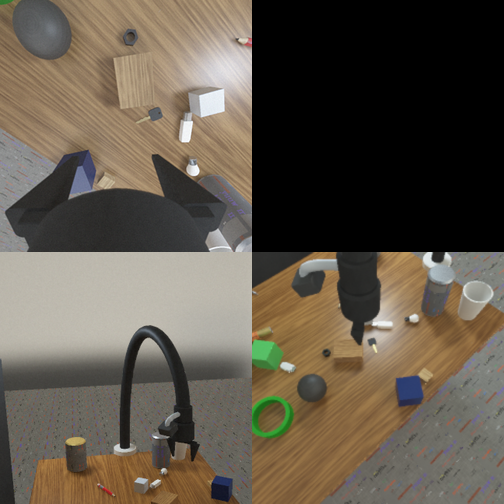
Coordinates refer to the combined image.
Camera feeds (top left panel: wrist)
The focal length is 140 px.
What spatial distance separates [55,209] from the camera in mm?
46

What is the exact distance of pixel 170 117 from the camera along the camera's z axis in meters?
0.260

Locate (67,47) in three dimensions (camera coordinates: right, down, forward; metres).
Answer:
(-0.078, -0.105, 0.184)

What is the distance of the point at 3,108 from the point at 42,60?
116 mm

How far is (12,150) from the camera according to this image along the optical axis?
1048 millimetres

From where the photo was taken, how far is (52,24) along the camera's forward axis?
151 millimetres

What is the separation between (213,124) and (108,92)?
7.85 inches

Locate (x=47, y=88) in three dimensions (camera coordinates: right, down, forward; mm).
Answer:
(-133, -63, 230)

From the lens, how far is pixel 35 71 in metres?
0.219

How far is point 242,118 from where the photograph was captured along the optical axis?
0.879ft

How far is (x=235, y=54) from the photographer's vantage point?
0.229 meters

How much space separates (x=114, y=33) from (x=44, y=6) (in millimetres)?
95

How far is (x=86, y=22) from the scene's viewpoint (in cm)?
20.1

